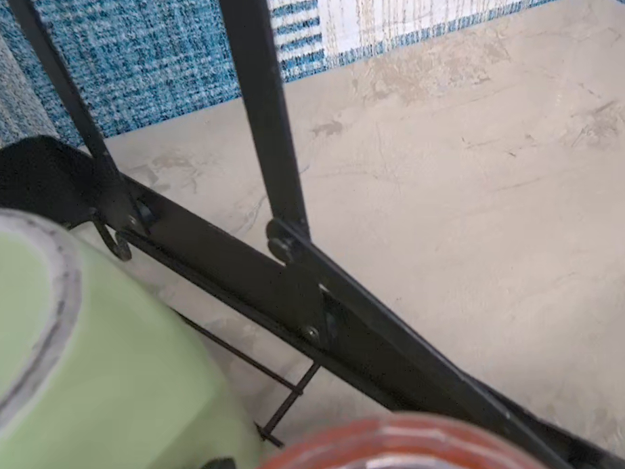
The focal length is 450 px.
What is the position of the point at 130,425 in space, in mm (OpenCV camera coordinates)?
(-29, 30, 86)

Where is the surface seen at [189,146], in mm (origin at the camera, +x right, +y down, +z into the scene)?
(-77, -55, 330)

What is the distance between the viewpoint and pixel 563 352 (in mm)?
198

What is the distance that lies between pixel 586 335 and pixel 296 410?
142mm

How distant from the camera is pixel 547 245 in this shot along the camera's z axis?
24.1 cm

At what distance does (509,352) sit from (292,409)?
0.102 meters

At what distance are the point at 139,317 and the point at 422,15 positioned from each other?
1.378ft

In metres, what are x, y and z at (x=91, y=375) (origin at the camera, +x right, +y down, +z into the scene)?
(-0.034, 0.021, 0.083)

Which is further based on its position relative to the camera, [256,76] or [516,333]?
[516,333]

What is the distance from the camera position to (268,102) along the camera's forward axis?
10.0 cm

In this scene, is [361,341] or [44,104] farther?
[44,104]

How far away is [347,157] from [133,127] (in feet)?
0.569

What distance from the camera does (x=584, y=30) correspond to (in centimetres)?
39.9

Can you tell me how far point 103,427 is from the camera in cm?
8.3

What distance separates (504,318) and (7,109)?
0.336m

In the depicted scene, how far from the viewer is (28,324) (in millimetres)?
87

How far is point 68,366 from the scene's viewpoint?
81mm

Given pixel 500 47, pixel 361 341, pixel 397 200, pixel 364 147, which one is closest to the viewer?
pixel 361 341

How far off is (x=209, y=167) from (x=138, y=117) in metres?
0.102

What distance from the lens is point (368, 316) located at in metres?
0.131

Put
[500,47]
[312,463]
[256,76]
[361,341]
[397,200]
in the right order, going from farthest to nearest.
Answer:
[500,47] > [397,200] > [361,341] > [256,76] > [312,463]

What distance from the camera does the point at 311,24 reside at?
0.393m
